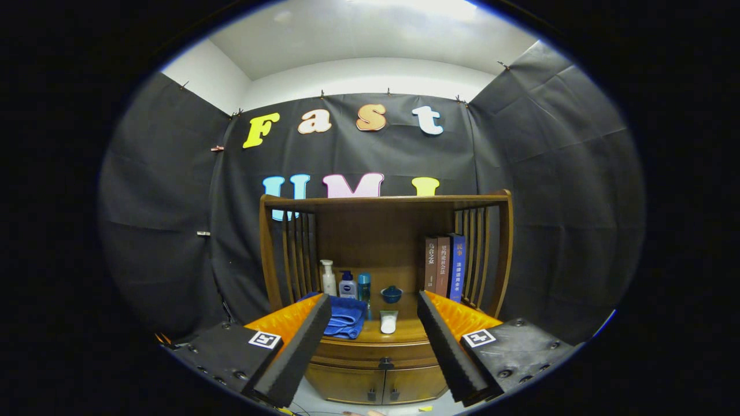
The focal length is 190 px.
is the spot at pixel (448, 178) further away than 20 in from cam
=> Yep
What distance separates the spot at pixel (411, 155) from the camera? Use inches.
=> 42.4 in
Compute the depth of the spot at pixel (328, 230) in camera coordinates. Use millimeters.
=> 714 mm
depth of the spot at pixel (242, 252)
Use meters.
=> 1.017 m
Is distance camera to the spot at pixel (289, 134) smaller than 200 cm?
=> Yep
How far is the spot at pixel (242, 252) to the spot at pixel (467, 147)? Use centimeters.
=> 172.0 cm
